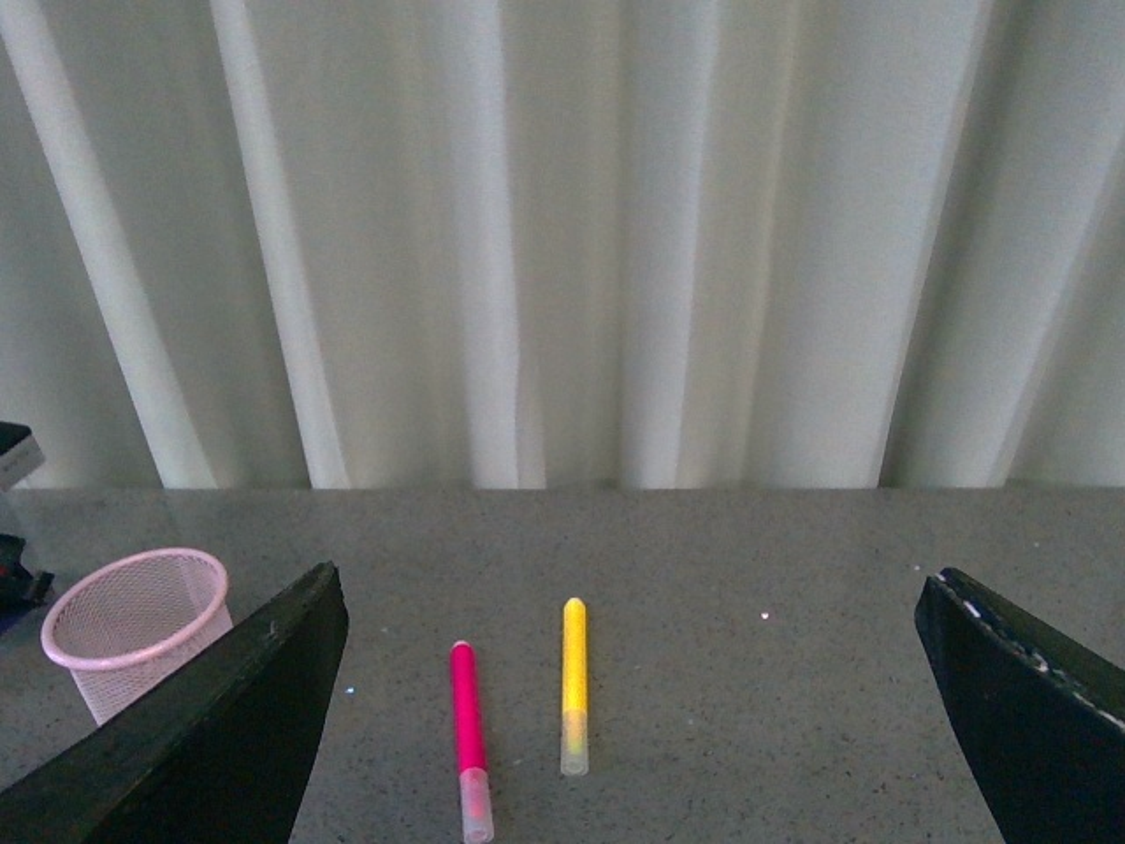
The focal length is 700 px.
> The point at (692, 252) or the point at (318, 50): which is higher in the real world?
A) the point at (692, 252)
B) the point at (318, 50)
B) the point at (318, 50)
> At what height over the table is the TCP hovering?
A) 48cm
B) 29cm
B) 29cm
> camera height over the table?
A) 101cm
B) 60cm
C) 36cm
C) 36cm
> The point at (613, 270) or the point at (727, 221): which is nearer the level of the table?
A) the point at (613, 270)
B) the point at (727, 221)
A) the point at (613, 270)
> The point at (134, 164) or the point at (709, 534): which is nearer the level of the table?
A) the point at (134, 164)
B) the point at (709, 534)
B) the point at (709, 534)
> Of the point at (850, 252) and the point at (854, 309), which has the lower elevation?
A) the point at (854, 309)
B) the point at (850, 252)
A) the point at (854, 309)
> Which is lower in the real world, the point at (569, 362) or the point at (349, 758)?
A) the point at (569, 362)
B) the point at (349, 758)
B) the point at (349, 758)
